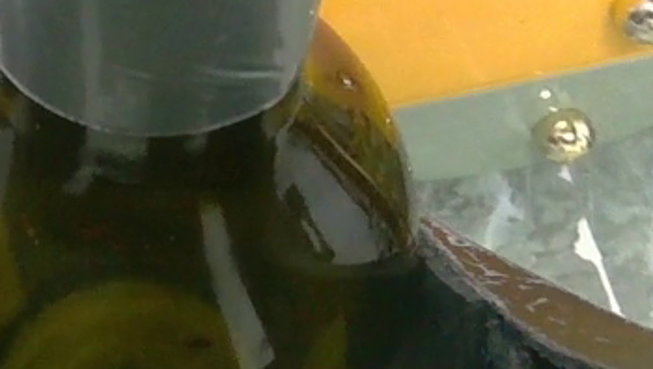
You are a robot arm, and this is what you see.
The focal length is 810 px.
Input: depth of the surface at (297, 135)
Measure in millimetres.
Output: roughly 92 mm
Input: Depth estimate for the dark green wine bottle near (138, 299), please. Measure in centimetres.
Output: roughly 8.5 cm
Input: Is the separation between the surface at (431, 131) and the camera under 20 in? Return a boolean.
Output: true
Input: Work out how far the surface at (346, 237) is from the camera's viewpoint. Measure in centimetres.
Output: roughly 9.7 cm
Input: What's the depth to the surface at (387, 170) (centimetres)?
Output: roughly 10.5 cm
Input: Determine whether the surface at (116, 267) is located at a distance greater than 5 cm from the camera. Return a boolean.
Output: true
